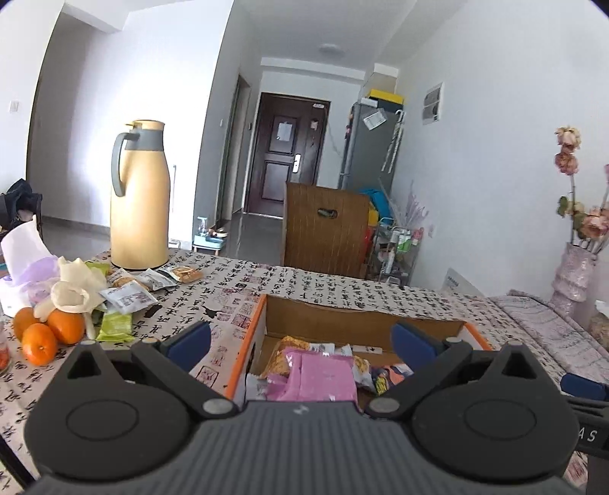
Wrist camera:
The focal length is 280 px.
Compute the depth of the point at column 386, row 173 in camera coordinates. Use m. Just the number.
3.0
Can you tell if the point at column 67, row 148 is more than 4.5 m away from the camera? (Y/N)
N
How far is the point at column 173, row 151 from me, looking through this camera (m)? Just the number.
2.5
